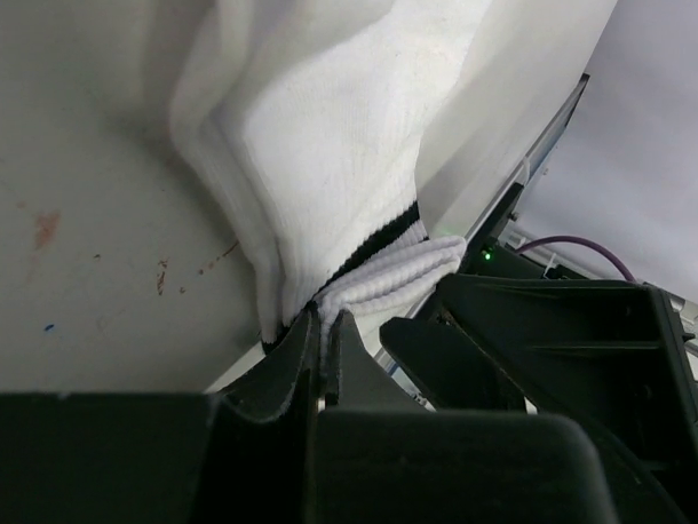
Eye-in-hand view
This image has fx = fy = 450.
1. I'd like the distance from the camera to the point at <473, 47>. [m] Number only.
0.163
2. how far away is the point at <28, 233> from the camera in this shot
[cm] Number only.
6.0
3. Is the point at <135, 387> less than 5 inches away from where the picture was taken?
Yep
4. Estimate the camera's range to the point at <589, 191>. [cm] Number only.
62.8
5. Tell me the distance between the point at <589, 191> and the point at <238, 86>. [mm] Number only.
662
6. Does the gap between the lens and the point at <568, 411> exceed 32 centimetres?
Nope
